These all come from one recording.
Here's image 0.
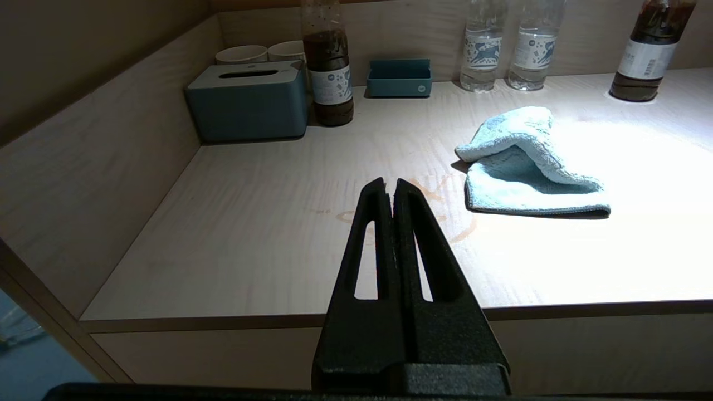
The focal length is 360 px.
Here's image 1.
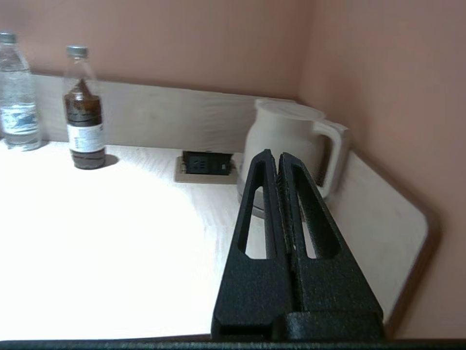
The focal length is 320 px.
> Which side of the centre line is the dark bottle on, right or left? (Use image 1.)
left
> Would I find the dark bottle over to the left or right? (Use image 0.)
right
